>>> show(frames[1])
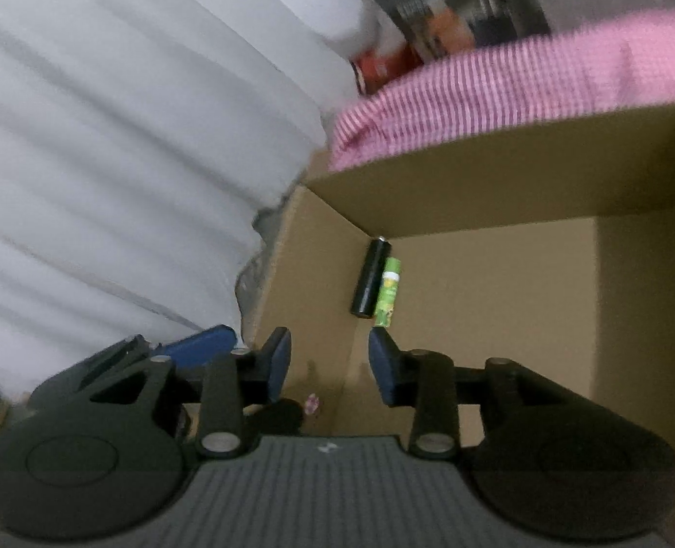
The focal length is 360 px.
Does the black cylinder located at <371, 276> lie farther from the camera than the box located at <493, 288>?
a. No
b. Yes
b
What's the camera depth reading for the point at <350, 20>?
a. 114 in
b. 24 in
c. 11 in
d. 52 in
d
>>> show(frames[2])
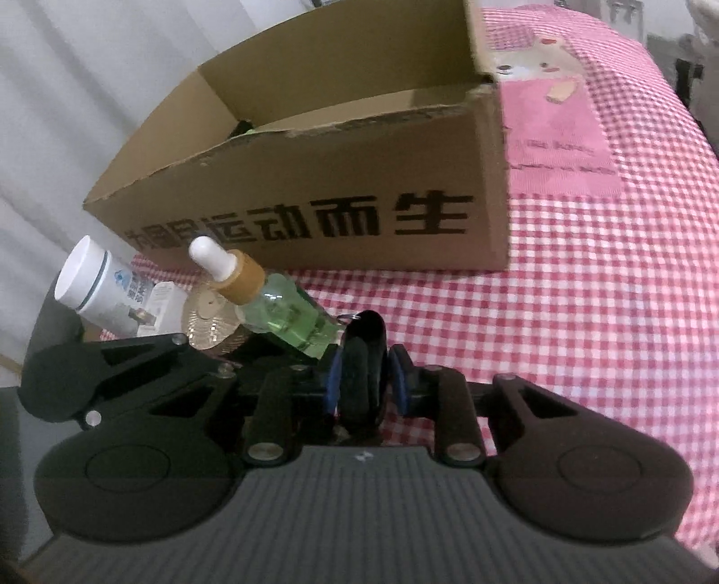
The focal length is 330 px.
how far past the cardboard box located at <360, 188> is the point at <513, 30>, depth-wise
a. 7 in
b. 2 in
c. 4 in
a
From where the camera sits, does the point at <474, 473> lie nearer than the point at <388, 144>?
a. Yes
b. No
a
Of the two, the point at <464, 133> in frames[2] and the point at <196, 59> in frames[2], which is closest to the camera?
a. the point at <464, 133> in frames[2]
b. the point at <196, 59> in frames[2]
a
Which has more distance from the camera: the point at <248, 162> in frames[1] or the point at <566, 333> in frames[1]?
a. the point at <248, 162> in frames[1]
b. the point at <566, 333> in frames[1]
a
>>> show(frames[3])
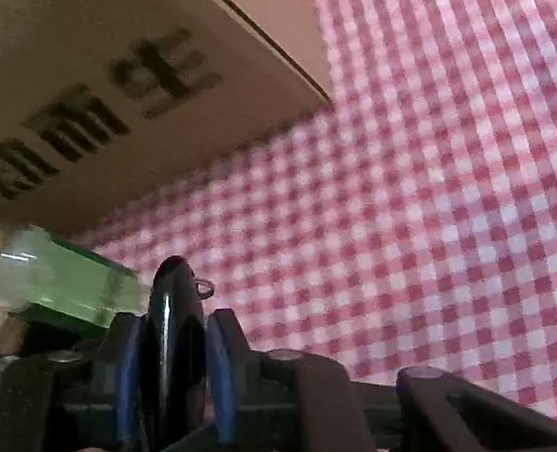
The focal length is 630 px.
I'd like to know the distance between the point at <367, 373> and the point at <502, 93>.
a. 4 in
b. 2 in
a
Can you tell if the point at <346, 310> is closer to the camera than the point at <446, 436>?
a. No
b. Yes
a
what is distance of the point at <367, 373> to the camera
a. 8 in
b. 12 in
a
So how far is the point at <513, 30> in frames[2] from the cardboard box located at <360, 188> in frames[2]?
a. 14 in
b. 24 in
a
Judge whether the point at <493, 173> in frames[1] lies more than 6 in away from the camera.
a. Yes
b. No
a
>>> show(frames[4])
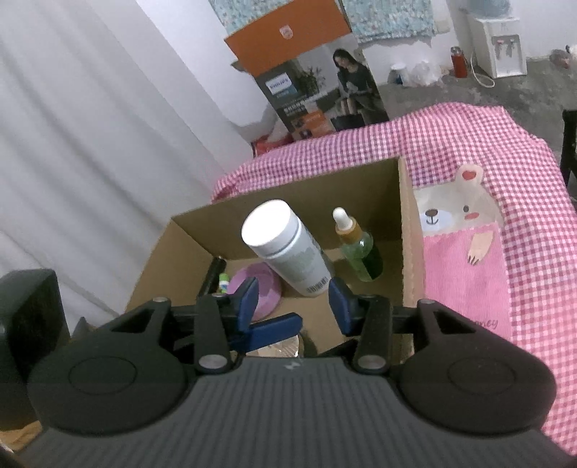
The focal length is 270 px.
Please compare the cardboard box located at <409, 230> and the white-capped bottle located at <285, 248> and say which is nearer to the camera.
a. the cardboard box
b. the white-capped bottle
a
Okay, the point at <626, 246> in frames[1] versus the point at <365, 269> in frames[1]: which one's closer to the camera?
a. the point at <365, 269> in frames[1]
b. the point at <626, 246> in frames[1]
b
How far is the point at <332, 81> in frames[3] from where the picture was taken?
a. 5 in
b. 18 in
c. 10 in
c
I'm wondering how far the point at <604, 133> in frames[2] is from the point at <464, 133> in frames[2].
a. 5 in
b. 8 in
b
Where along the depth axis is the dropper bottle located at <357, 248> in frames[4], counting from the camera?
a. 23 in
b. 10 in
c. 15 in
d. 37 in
b
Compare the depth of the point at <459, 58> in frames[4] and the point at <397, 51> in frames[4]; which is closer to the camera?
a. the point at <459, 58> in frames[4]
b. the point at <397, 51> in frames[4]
a
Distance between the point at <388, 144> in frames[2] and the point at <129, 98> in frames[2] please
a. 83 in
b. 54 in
b
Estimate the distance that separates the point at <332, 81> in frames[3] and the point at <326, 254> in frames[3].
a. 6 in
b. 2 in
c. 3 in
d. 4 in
c
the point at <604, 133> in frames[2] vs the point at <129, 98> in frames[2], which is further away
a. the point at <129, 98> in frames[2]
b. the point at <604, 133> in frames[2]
a
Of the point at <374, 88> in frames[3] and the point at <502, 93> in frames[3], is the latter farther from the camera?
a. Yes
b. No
b
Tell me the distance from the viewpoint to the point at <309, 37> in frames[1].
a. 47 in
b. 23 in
a
